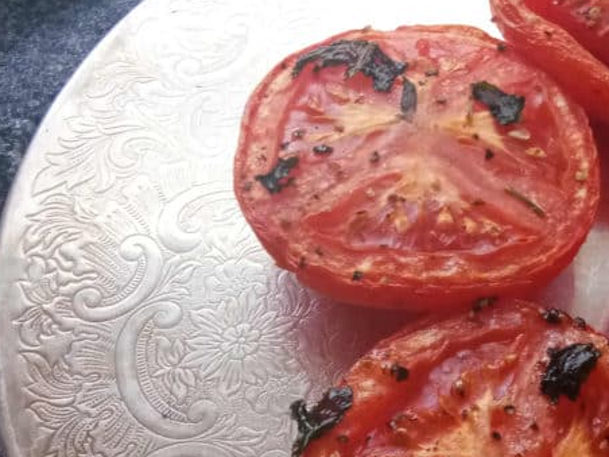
Measured in 3D, the distance from the surface at [45, 232] to the herb flake @ [353, 62] is 6.7 centimeters.
The camera sees the herb flake @ [353, 62] at a depth of 26.9 centimeters.
The surface at [217, 55] sits 30.1 centimeters from the camera.
The photo places the surface at [134, 344] at a depth of 26.6 centimeters.
From the lens, the surface at [45, 232] is about 27.7 centimeters away.
The photo places the surface at [524, 320] at a depth of 24.6 centimeters.
The segment joining the surface at [524, 320] and the surface at [217, 55] has a length of 9.7 centimeters.
